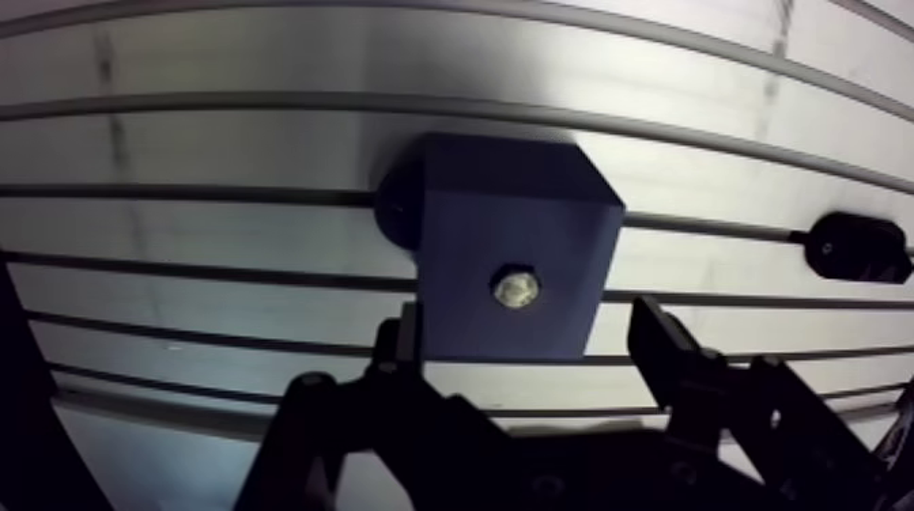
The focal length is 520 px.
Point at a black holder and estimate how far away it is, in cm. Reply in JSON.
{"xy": [856, 248], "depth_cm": 25.5}
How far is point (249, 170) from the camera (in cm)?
24.7
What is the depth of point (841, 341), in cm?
32.3
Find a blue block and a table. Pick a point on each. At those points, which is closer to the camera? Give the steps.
Blue block: pixel (510, 231), depth: about 18.9 cm
Table: pixel (204, 148), depth: about 23.9 cm
Compare the depths: 18.9 < 23.9
Closer: blue block
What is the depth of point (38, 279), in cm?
27.8
